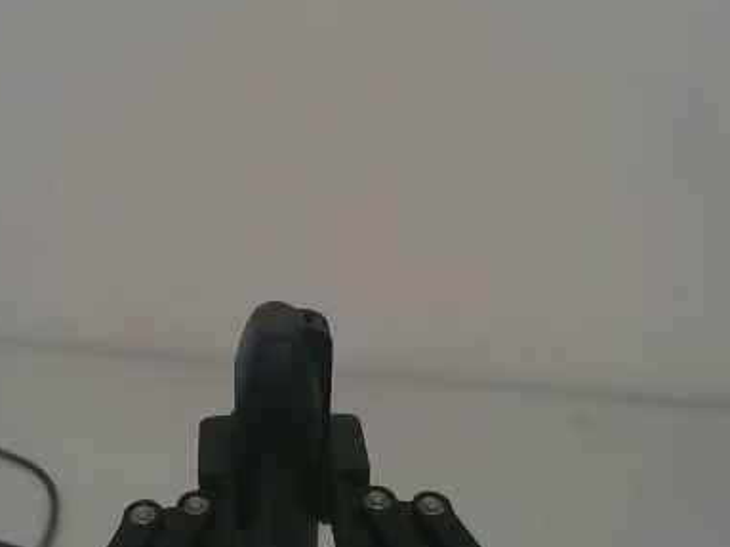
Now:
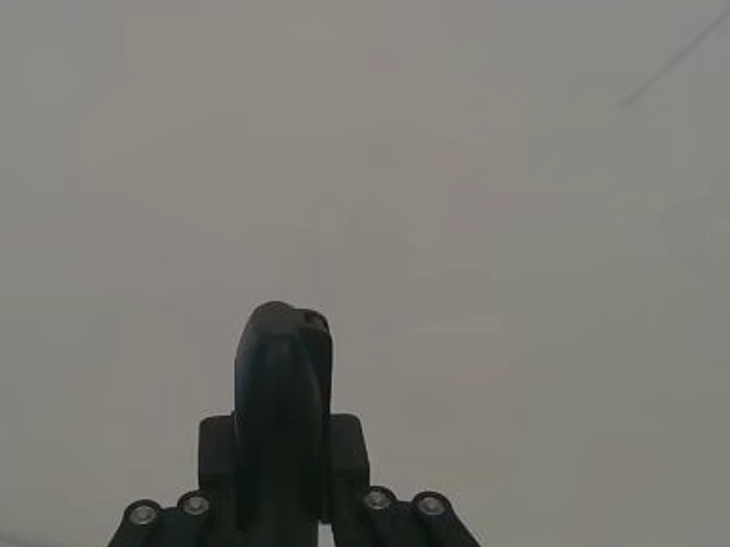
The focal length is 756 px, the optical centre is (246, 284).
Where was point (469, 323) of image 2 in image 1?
[343, 90]
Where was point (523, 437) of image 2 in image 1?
[388, 191]
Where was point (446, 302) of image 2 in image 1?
[323, 72]
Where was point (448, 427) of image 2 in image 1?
[326, 187]
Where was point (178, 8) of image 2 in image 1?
out of view
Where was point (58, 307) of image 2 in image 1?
out of view
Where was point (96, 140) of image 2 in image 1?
out of view
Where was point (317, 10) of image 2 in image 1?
out of view
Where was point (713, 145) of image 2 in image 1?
out of view
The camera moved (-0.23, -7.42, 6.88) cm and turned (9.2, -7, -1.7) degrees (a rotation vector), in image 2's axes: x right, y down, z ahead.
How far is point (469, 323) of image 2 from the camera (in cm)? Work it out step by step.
In image 1: (343, 90)
Lens distortion: small
With the camera's turn undone = (343, 90) rotated by (-9.2, 7, 1.7) degrees = (439, 217)
Parallax in y = 217 − 323 = -106 px
Pixels from centre = 217 − 284 = -67 px
Depth = (focal length × move down − pixels from centre × move ahead) / parallax = (756 × (-7.42) − (-67) × 6.88) / (-106) = (-5609.52 − (-460.96)) / (-106) = -5148.56 / (-106) = 48.6 cm
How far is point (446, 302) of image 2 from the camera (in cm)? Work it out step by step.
In image 1: (323, 72)
Lens distortion: small
With the camera's turn undone = (323, 72) rotated by (-9.2, 7, 1.7) degrees = (419, 199)
Parallax in y = 199 − 302 = -103 px
Pixels from centre = 199 − 284 = -85 px
Depth = (focal length × move down − pixels from centre × move ahead) / parallax = (756 × (-7.42) − (-85) × 6.88) / (-103) = (-5609.52 − (-584.8)) / (-103) = -5024.72 / (-103) = 48.8 cm
